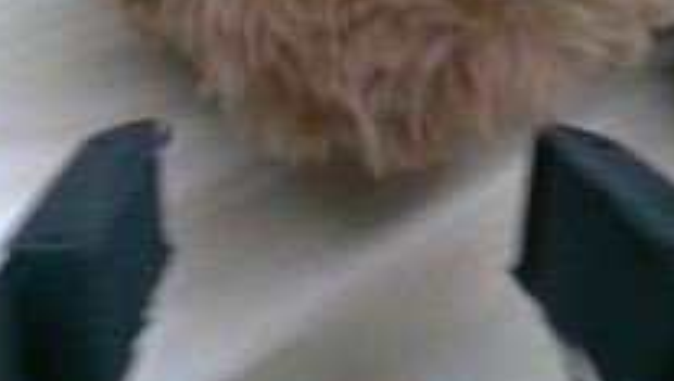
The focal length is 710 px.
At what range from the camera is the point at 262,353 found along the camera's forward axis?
0.418 feet

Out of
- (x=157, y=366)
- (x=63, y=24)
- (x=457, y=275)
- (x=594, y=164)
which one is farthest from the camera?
(x=63, y=24)

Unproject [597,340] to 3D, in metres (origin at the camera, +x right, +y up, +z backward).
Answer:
(0.029, -0.016, -0.082)

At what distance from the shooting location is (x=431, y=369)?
0.130m

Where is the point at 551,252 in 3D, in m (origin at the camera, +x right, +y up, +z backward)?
(0.027, -0.008, -0.092)

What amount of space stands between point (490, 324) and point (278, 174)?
52mm

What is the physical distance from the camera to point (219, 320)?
0.130 m

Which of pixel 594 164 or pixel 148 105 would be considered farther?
pixel 148 105

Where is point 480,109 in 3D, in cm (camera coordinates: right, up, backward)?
(1.6, 0.9, -8.2)

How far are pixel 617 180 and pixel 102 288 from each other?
0.190ft

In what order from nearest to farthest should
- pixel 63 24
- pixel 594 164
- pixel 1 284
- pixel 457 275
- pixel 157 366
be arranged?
pixel 1 284 → pixel 594 164 → pixel 157 366 → pixel 457 275 → pixel 63 24

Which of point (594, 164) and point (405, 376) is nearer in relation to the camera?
point (594, 164)

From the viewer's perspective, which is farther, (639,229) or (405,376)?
(405,376)

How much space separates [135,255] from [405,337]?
66 mm

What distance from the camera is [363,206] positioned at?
15.1cm

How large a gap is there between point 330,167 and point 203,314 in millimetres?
44

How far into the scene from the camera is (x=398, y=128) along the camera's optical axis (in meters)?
0.081

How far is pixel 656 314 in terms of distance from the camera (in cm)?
7.3

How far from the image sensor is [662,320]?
0.073m

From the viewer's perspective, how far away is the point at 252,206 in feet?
0.480

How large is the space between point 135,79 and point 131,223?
91mm

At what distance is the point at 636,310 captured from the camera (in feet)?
0.249

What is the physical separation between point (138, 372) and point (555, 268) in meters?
0.072
